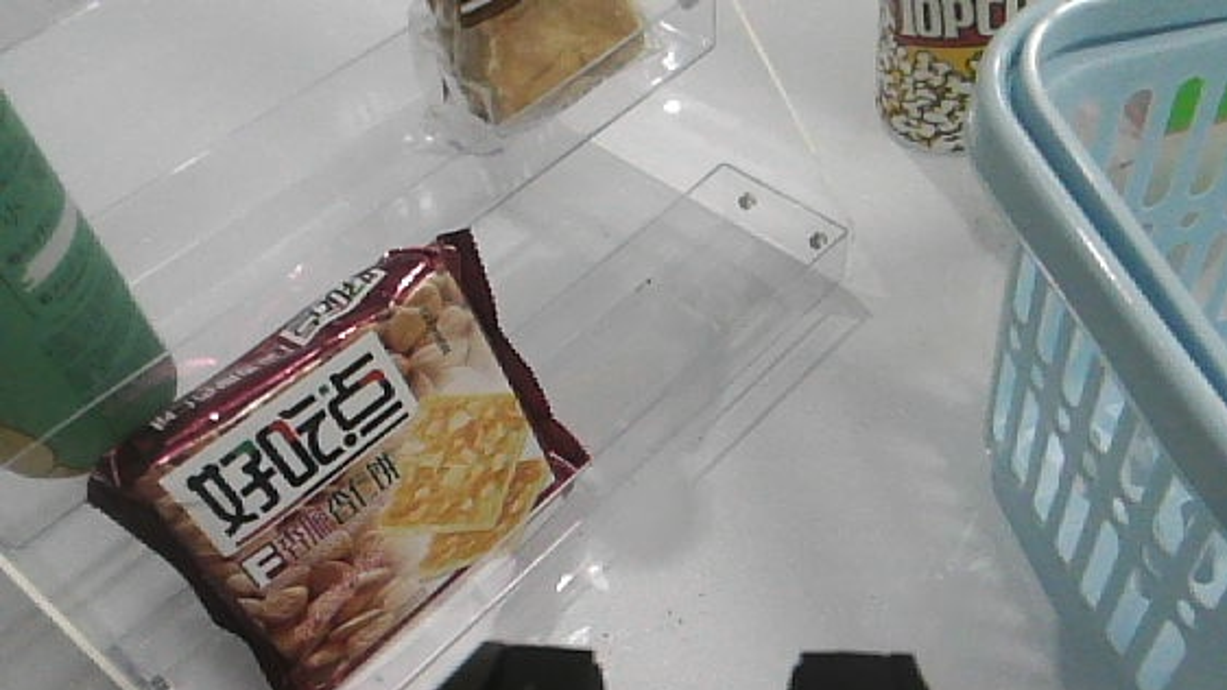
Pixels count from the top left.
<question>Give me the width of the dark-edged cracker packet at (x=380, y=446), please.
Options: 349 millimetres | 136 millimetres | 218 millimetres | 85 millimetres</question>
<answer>136 millimetres</answer>
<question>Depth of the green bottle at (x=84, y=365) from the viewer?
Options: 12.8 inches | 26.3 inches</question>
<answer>12.8 inches</answer>
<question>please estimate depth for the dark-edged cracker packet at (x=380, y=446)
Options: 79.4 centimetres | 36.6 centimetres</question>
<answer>36.6 centimetres</answer>
